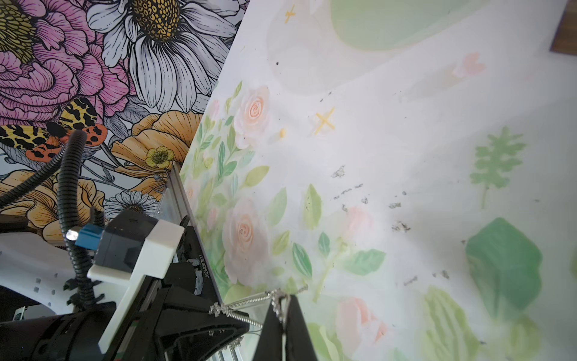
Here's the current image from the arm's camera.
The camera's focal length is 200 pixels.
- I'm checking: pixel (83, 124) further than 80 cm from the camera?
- No
